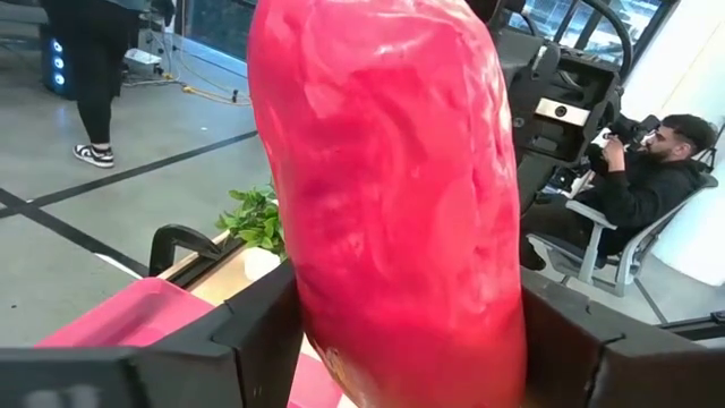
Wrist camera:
1. Could you figure out which of the spot at pixel x=534, y=279 and the spot at pixel x=248, y=343 is farther away?
spot at pixel x=534, y=279
2. Which is nearest the camera out of the spot at pixel x=657, y=186 and the spot at pixel x=35, y=81?
spot at pixel x=657, y=186
3. depth of the spot at pixel x=214, y=82
In m, please. Just the number.
4.3
